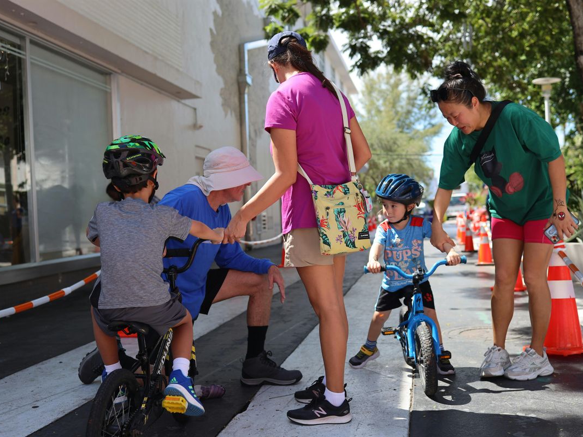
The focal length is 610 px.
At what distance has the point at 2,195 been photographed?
823 cm

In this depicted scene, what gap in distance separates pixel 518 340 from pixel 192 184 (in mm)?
3185

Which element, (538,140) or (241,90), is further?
(241,90)

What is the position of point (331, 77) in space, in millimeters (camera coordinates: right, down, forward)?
(2581, -9023, 38859)

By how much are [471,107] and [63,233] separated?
23.9 ft

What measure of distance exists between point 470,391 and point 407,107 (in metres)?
56.9

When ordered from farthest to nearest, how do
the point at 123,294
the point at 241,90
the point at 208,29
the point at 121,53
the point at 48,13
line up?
the point at 241,90
the point at 208,29
the point at 121,53
the point at 48,13
the point at 123,294

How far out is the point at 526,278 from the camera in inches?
163

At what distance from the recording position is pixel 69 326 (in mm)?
6673

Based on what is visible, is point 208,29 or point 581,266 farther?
point 208,29

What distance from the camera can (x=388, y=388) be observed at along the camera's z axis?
3.98 m

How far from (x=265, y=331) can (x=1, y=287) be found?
5107mm

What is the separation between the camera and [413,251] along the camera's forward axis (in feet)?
14.5

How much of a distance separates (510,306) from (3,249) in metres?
6.71

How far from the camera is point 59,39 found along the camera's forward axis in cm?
900

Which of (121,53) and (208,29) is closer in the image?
(121,53)

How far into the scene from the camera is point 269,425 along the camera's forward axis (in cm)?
335

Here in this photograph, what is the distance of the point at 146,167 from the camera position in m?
3.05

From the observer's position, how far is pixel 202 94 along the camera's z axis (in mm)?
14816

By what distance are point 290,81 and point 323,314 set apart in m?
1.31

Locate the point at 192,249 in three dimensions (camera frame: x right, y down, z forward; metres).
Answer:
(-0.54, 0.17, 3.27)

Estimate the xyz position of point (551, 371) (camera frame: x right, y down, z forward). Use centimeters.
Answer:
(177, 104, 416)

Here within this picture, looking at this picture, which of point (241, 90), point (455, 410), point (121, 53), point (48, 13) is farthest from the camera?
point (241, 90)
